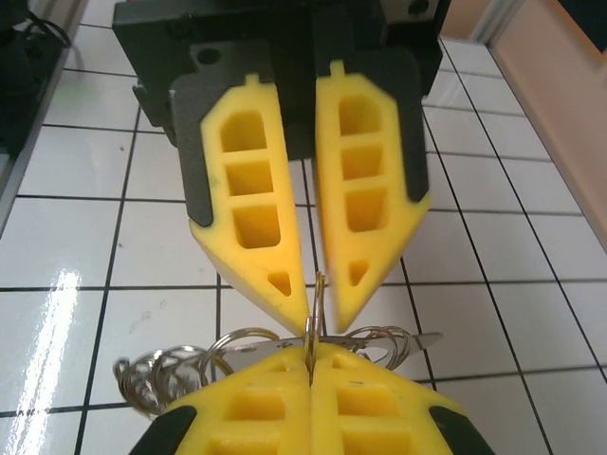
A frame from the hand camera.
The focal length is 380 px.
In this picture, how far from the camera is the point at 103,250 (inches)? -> 14.0 in
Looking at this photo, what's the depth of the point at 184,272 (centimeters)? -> 36.2 cm
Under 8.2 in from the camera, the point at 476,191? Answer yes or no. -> no
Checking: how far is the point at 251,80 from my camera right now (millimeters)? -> 93 mm
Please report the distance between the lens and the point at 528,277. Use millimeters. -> 444 mm
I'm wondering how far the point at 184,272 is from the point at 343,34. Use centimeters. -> 30.9 cm
